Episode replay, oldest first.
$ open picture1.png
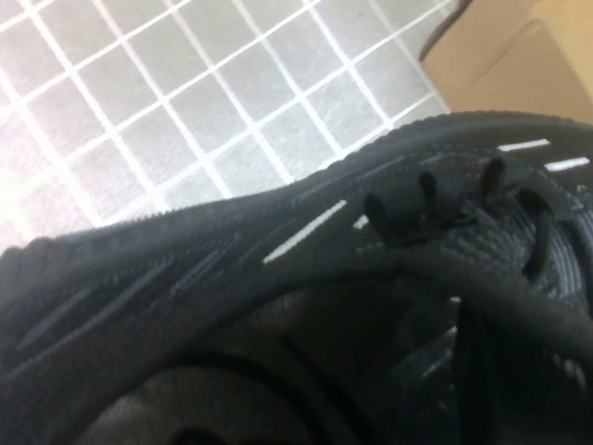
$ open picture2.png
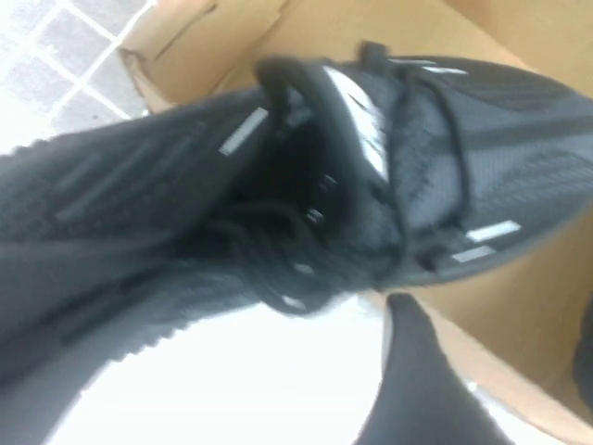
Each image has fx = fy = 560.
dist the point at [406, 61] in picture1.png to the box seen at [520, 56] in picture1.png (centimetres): 11.3
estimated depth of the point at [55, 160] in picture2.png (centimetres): 14.9
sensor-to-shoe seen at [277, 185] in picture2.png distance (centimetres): 16.9
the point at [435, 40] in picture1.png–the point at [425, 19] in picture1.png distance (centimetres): 1.7
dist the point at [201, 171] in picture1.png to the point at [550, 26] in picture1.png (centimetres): 21.9
